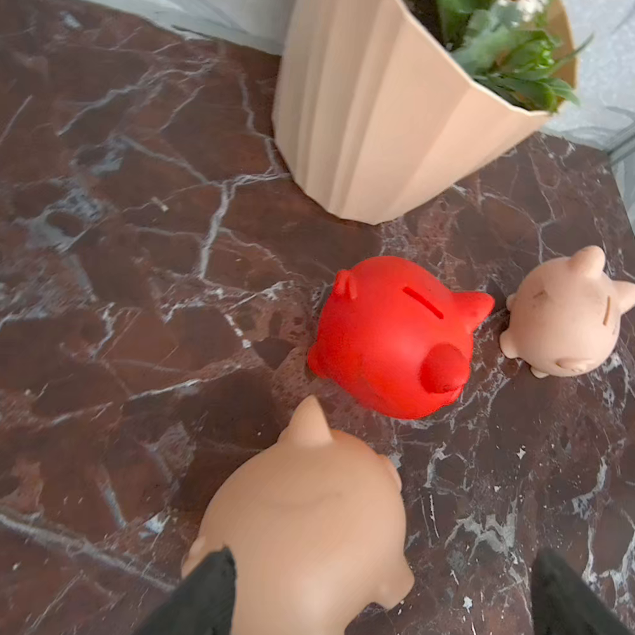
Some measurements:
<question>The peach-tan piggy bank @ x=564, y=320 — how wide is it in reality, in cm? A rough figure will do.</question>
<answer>It measures about 11 centimetres.</answer>
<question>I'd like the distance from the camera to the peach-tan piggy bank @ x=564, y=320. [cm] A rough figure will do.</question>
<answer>40 centimetres or so.</answer>
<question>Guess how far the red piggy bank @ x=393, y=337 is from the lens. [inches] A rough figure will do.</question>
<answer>That's 11 inches.</answer>
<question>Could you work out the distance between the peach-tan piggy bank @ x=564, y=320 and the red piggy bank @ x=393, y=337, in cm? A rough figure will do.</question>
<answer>Straight line: 21 centimetres.</answer>
